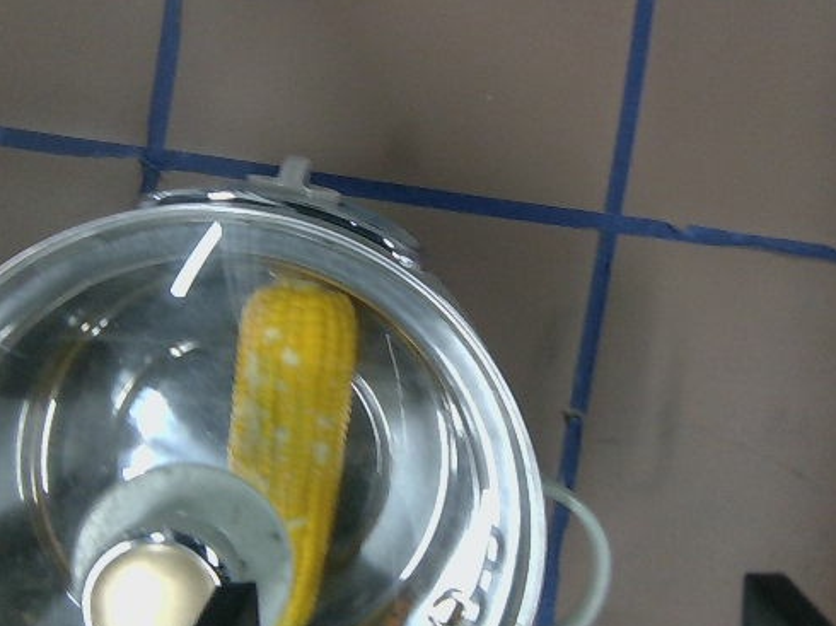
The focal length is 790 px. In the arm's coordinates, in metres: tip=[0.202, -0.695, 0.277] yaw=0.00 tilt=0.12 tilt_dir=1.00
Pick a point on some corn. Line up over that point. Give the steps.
Corn: pixel (299, 324)
Where the gripper would land: (436, 427)
Gap right in the image ≈ -0.058 m
Gap up in the image ≈ 0.050 m
Image right, in the arm's axes = (cos(yaw), sin(yaw)) = (cos(0.00), sin(0.00)) = (1.000, 0.000)
Image up, in the arm's axes = (-sin(yaw), cos(yaw)) = (0.000, 1.000)
Move = gap right * image right + gap up * image up = -0.058 * (1.000, 0.000) + 0.050 * (0.000, 1.000) = (-0.058, 0.050) m
New position = tip + move = (0.202, -0.695) + (-0.058, 0.050) = (0.144, -0.645) m
Distance to move = sqrt((-0.058)^2 + 0.050^2) = 0.077 m
Lined up already (within 0.02 m)? 0.077 >= 0.02, so no
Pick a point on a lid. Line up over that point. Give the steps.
Lid: pixel (94, 420)
Where the gripper would land: (436, 427)
Gap right in the image ≈ -0.160 m
Gap up in the image ≈ 0.005 m
Image right, in the arm's axes = (cos(yaw), sin(yaw)) = (cos(0.00), sin(0.00)) = (1.000, 0.000)
Image up, in the arm's axes = (-sin(yaw), cos(yaw)) = (0.000, 1.000)
Move = gap right * image right + gap up * image up = -0.160 * (1.000, 0.000) + 0.005 * (0.000, 1.000) = (-0.160, 0.005) m
New position = tip + move = (0.202, -0.695) + (-0.160, 0.005) = (0.042, -0.690) m
Distance to move = sqrt((-0.160)^2 + 0.005^2) = 0.160 m
Lined up already (within 0.02 m)? 0.160 >= 0.02, so no
